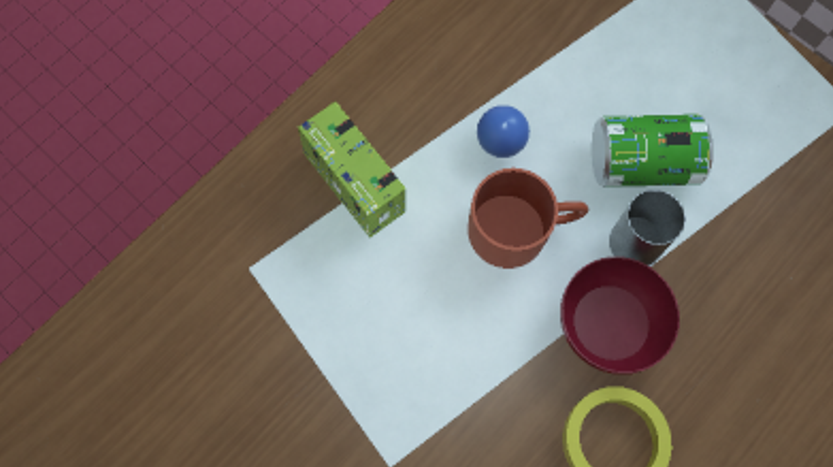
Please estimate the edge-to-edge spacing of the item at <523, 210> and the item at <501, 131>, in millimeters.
approx. 31 mm
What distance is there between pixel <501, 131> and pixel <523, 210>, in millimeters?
approx. 90 mm
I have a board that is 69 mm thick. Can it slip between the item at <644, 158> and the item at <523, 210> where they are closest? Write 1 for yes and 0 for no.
0
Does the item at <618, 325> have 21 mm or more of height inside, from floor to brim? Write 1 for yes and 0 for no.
1
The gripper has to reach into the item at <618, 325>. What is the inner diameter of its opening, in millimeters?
approx. 113 mm
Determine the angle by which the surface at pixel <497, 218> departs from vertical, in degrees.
approx. 90°
